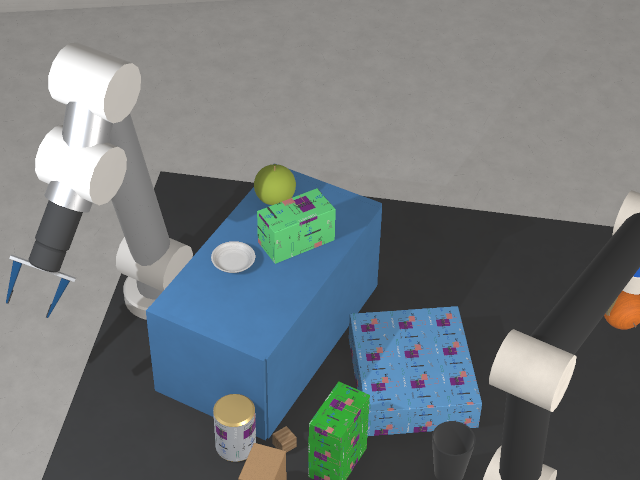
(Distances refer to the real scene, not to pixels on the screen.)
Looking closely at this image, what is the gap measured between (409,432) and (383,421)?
0.06 m

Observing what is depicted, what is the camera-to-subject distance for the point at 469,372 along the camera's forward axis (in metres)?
2.46

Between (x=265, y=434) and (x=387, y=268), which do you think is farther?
(x=387, y=268)

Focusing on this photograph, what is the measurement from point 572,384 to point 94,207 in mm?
2117

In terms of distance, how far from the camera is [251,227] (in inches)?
98.85

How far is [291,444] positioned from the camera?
7.883 ft

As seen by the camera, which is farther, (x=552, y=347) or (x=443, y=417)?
(x=443, y=417)

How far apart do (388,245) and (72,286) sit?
148.6 centimetres

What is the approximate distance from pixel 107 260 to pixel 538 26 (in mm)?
1939

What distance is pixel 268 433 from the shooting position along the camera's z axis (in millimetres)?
2422

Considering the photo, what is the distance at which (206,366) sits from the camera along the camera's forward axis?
2370mm

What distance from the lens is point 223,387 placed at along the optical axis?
2386 mm

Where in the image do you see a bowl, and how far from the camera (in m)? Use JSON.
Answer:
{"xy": [233, 257], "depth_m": 2.447}

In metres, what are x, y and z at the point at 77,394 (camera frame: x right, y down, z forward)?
(-0.458, 0.292, 2.500)

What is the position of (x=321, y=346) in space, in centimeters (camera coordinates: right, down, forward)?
(0.3, 20.3, 252.3)

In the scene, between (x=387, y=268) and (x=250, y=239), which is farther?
(x=387, y=268)

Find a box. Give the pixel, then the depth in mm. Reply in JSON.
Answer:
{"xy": [414, 369], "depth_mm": 2462}

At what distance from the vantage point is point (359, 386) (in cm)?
247.1

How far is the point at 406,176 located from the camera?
14.304ft
